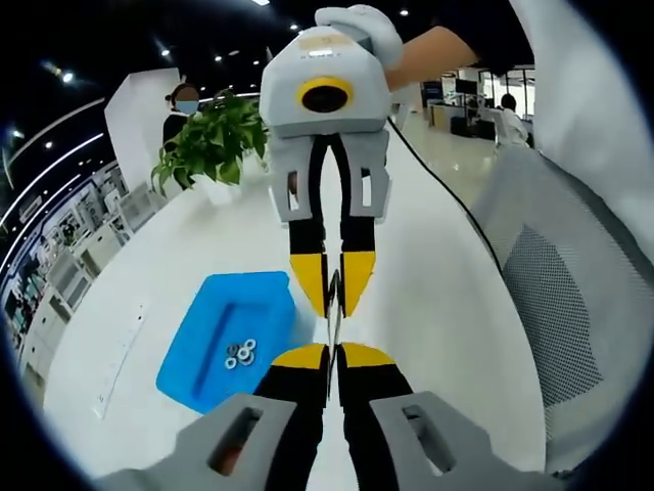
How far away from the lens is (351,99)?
0.09 metres

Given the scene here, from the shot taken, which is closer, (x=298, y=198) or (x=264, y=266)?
(x=298, y=198)

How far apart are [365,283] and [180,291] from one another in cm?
35.3

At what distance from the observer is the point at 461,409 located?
0.12m

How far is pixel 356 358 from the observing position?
3.34 inches

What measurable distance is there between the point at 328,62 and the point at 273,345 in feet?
0.71

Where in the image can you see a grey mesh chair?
[572,277]

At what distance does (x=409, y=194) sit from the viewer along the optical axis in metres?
0.43

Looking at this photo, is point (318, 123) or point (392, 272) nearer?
point (318, 123)

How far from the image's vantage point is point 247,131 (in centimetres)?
49.4

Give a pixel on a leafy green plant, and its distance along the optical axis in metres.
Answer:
(209,143), 0.448 metres

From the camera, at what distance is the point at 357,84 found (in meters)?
0.08

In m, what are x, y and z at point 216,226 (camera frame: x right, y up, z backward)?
(-0.294, 0.050, -0.493)

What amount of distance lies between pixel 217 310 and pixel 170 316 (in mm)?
121

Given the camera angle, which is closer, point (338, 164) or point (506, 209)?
point (338, 164)

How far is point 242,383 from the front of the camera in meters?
0.18

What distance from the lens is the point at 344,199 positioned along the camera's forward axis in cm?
14.1

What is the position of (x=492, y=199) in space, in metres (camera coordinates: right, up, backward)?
(0.274, 0.079, -0.288)

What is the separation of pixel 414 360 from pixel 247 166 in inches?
43.19
